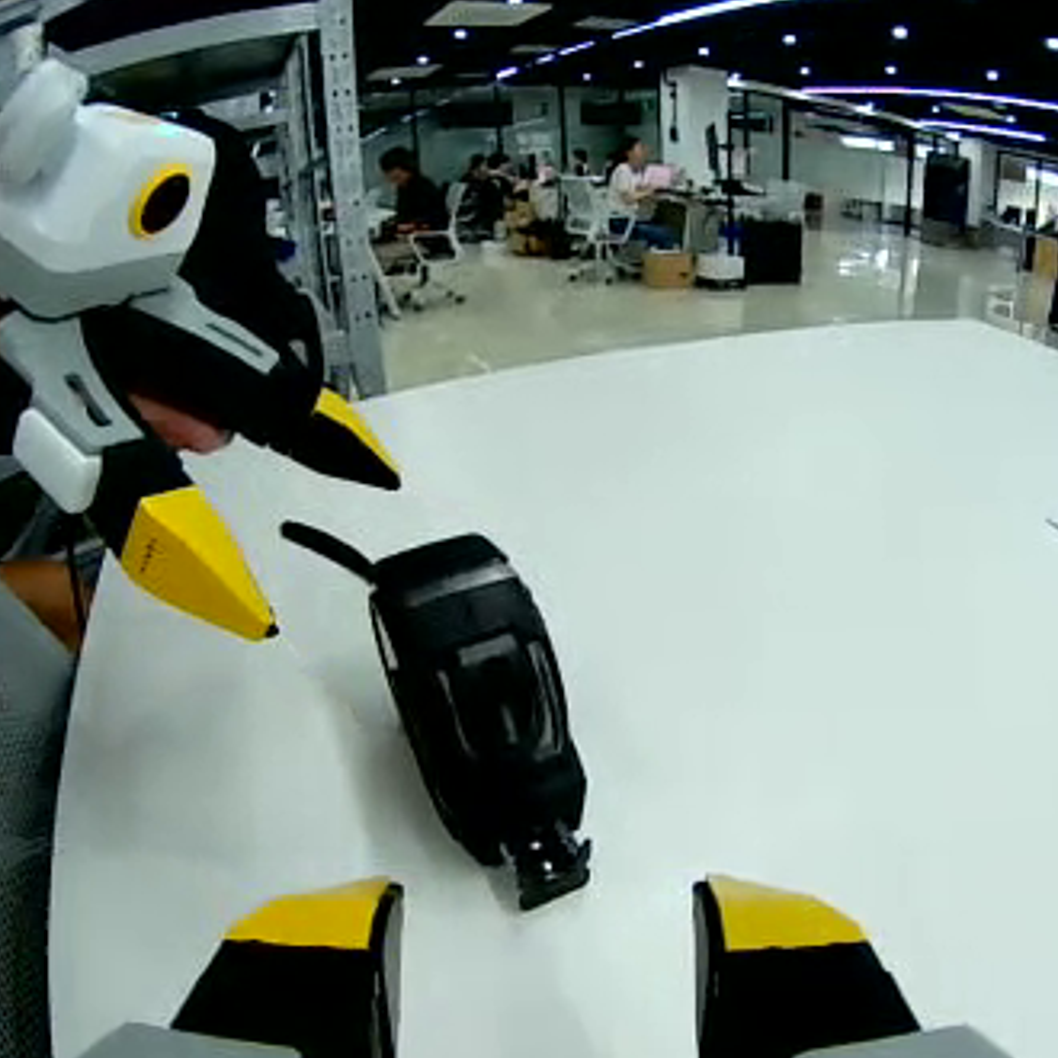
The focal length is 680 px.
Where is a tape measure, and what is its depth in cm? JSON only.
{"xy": [476, 697], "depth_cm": 18.4}
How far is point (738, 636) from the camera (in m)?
0.297
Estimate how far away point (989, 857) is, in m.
0.183
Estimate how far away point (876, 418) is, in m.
0.516
